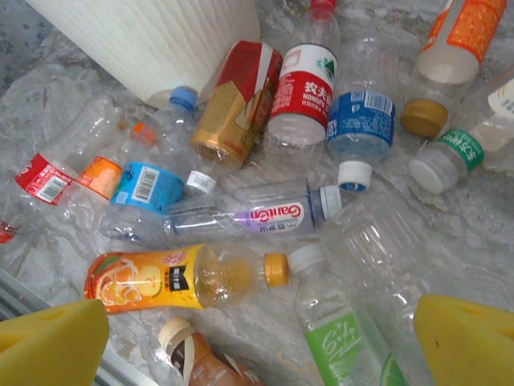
gripper tip distance to the orange-juice bottle at (177, 277) (metres): 0.211
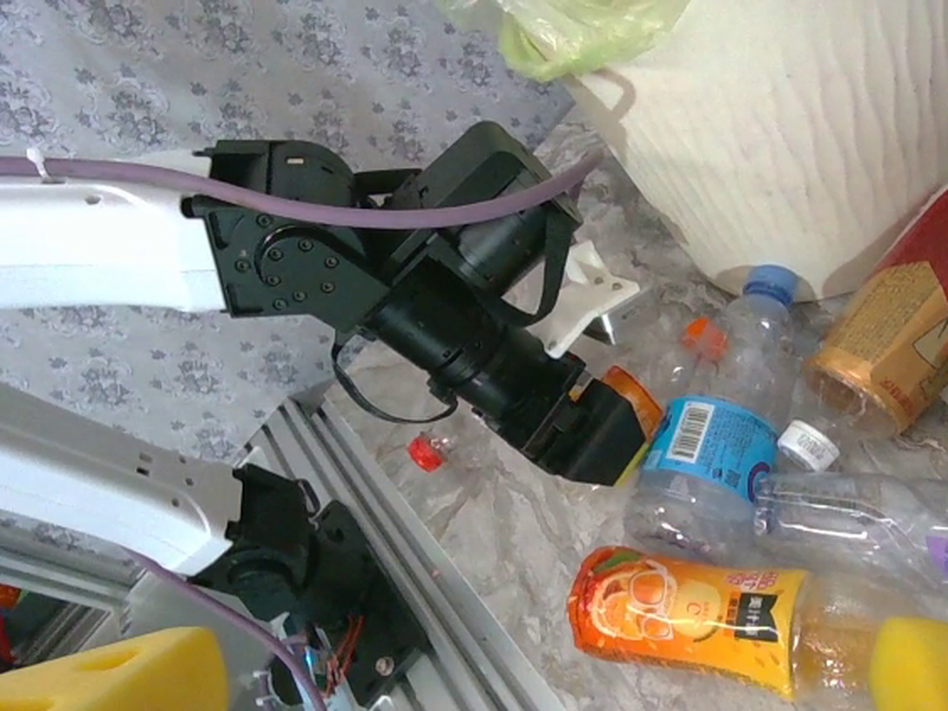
gripper tip distance to the red-labelled bottle at (926, 295) (metres): 0.332
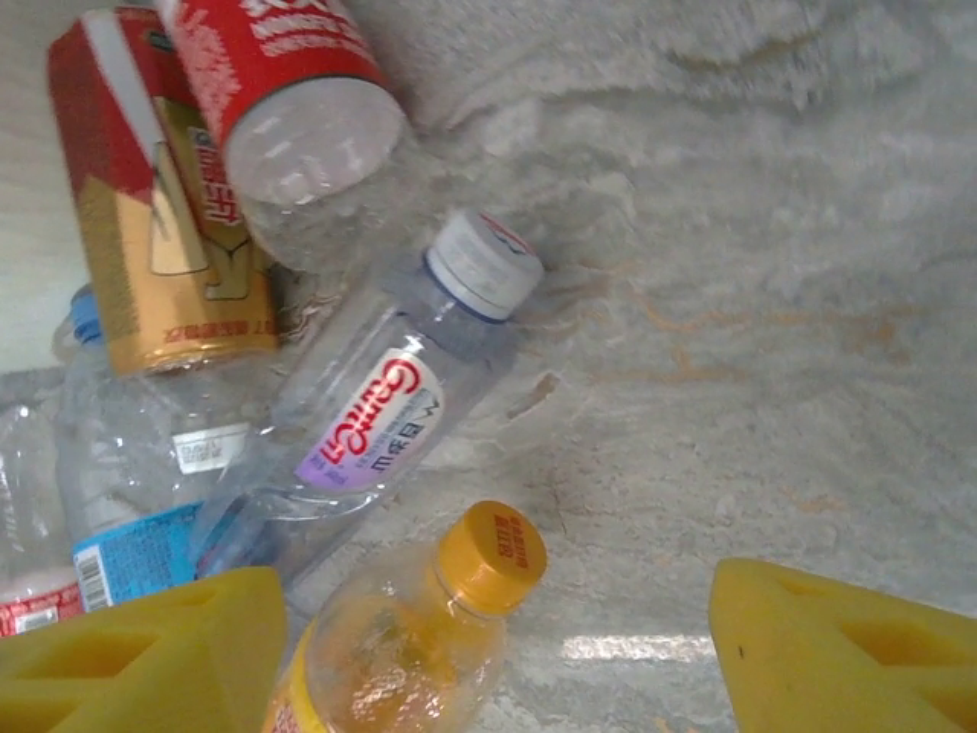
gripper tip distance to the orange bottle at (382, 672) (metres): 0.125
